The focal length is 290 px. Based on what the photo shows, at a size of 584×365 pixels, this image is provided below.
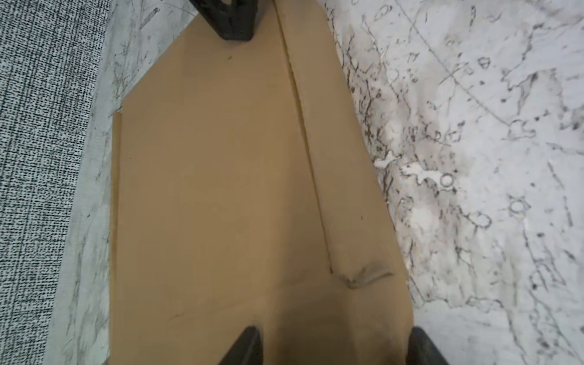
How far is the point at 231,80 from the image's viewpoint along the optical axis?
13.9cm

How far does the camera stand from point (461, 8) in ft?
0.381

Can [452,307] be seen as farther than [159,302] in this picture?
No

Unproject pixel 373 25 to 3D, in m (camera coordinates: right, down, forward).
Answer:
(0.042, -0.075, 0.144)

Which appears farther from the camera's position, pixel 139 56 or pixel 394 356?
pixel 139 56

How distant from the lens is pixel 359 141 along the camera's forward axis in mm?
131

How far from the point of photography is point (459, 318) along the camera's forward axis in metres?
0.100

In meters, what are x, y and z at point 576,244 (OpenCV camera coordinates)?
(0.090, 0.018, 0.082)

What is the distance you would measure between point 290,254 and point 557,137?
0.098 meters

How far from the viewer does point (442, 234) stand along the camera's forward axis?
10.8 cm

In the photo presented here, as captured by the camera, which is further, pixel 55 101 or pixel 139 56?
pixel 55 101

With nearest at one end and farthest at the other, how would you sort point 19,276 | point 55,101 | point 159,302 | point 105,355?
point 159,302, point 105,355, point 19,276, point 55,101

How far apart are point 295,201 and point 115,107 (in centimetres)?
34.9

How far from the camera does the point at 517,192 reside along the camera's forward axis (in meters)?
0.094

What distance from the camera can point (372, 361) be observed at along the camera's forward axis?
77 millimetres

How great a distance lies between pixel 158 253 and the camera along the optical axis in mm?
158

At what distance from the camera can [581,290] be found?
0.261 ft

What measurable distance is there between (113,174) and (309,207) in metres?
0.173

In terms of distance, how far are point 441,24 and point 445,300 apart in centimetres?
10.9

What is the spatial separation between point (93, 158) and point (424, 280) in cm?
41.2

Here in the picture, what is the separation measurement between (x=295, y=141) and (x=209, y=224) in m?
0.054

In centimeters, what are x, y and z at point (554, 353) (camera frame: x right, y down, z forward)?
(8.1, 5.0, 8.2)

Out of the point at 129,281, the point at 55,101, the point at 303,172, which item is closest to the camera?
the point at 303,172
